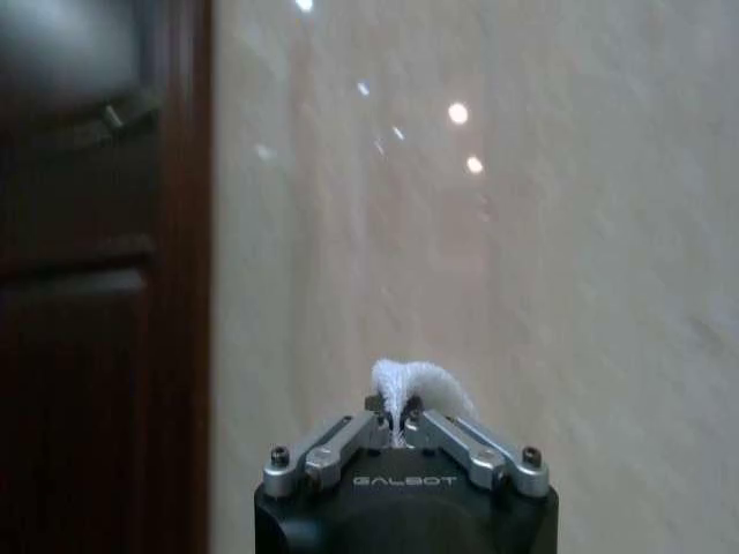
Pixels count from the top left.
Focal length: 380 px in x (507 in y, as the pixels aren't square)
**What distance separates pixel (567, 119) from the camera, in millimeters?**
250 mm

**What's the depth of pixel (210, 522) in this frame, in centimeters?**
32.2 cm

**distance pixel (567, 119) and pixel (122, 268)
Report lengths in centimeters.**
53.3 cm

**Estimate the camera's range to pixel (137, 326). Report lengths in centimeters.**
48.1 cm

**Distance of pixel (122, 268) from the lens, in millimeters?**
496 mm

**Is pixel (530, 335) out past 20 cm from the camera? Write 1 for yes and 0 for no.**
1

